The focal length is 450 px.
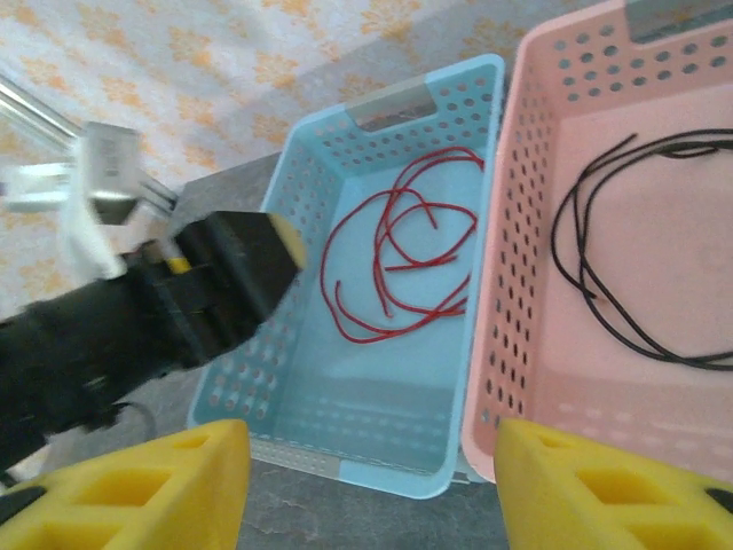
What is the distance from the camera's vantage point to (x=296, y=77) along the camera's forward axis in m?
0.481

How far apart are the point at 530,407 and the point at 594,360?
0.157 feet

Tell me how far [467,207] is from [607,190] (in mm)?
105

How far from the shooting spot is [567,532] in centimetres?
6.2

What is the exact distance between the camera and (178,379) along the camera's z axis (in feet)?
1.603

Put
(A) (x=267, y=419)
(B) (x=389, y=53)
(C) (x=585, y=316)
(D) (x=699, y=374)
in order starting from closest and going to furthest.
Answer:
(D) (x=699, y=374)
(C) (x=585, y=316)
(A) (x=267, y=419)
(B) (x=389, y=53)

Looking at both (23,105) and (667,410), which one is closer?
(667,410)

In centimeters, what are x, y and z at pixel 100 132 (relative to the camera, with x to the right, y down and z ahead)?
(-13.5, -6.9, 22.2)

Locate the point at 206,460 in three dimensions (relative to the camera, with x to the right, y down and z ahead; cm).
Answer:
(-2.7, 3.1, 7.2)

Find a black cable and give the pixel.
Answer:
[557,246]

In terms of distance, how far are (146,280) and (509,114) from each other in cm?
23.4

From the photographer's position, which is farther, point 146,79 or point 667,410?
point 146,79

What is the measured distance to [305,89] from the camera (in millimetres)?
493

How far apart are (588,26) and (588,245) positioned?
5.70 inches

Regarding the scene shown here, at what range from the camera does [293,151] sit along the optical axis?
1.389 ft

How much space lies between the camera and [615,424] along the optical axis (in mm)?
248

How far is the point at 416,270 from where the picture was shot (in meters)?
0.374

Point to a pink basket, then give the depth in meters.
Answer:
(504, 229), 0.263 meters

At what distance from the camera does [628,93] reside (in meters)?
0.326
